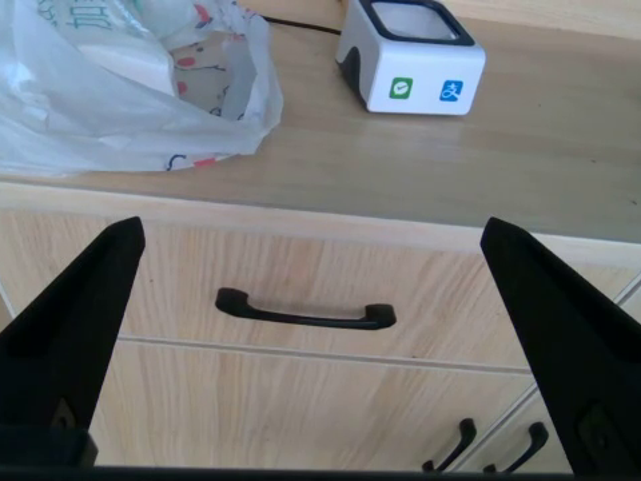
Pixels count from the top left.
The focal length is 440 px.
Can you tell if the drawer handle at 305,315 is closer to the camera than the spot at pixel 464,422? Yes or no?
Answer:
yes
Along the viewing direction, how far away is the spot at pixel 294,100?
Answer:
That's 35.8 centimeters.
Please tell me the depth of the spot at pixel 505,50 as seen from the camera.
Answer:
Somewhere near 55.7 centimeters.
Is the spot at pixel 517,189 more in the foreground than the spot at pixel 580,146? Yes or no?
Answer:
yes
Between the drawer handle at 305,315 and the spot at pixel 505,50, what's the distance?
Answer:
Close to 45.2 centimeters.
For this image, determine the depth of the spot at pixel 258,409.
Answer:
Approximately 39.0 centimeters.
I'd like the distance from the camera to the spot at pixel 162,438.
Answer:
43.2 centimeters, roughly.
